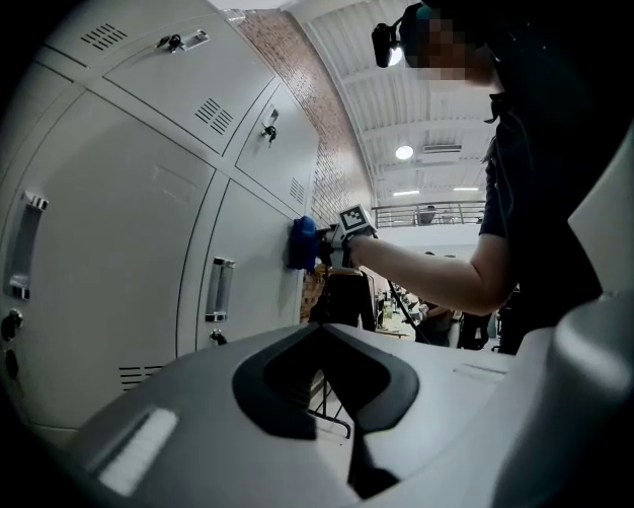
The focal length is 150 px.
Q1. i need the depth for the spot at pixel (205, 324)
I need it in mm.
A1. Roughly 201 mm.

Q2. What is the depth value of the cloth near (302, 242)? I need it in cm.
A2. Roughly 39.5 cm from the viewpoint.

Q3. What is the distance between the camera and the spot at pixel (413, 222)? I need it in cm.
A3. 400.1 cm or so.

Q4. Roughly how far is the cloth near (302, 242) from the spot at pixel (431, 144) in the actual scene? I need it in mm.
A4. approx 5064 mm

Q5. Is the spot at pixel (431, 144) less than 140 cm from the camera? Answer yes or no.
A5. No.

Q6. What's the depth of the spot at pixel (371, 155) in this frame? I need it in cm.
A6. Around 388.1 cm.

